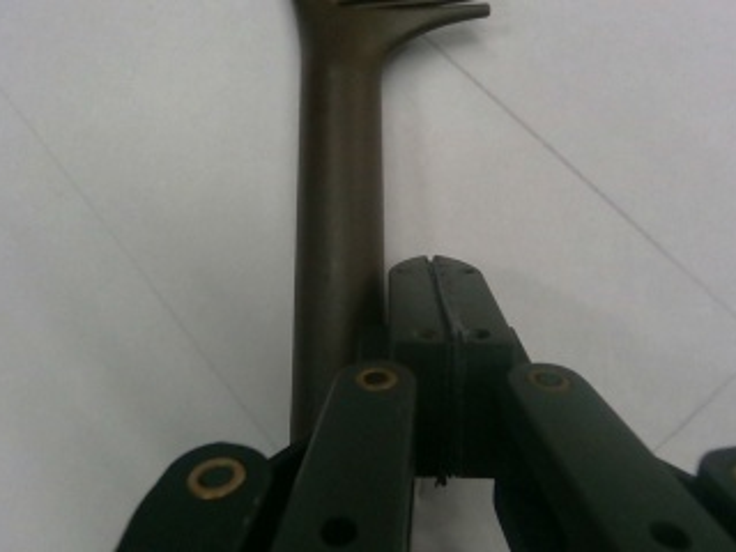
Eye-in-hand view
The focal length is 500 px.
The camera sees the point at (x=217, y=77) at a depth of 13.3 cm.
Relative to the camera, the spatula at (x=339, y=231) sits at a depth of 9.3 cm.
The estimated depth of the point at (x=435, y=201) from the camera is 11.7 cm.
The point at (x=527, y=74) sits 11.9 cm from the camera.
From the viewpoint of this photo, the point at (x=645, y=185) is 11.0 cm away.
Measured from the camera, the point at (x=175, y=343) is 12.2 cm away.
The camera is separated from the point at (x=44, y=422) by 12.3 cm.
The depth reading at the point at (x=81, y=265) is 12.9 cm.
